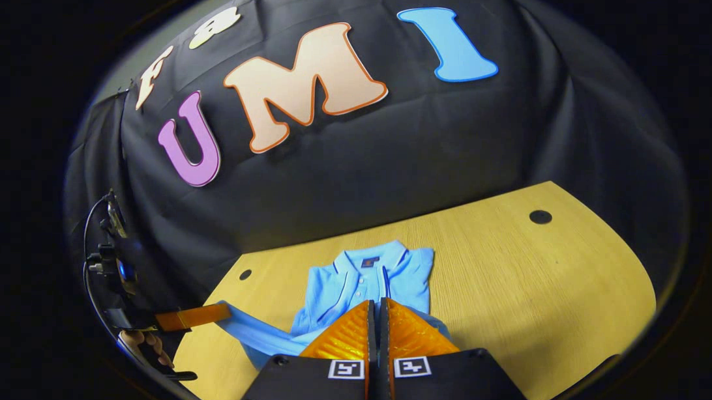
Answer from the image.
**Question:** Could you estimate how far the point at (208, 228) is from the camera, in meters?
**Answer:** approx. 0.558 meters

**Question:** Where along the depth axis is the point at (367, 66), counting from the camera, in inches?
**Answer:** approx. 14.9 inches

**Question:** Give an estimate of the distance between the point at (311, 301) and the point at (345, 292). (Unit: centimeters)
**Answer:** approx. 6.9 centimeters

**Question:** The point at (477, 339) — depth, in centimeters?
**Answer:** approx. 17.9 centimeters

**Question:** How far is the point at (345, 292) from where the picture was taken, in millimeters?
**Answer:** approx. 352 millimeters

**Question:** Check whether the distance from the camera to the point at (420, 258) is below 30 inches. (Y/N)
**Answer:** Y

